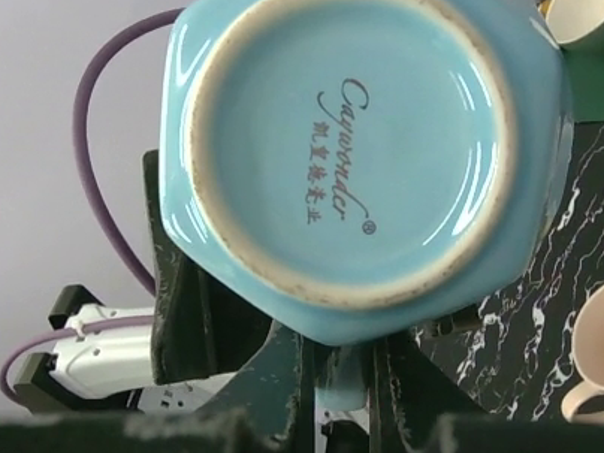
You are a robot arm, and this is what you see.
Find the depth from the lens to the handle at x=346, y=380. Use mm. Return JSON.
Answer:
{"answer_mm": 112}
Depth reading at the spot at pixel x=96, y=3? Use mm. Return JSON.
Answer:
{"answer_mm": 802}
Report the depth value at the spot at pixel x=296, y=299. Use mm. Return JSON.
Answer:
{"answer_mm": 81}
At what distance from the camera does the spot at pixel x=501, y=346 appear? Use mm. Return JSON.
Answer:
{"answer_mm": 640}
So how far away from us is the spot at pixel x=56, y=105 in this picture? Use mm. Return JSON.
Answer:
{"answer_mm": 808}
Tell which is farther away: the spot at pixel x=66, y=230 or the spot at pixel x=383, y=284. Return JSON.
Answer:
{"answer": "spot at pixel x=66, y=230"}
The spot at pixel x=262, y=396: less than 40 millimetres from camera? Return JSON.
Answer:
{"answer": false}
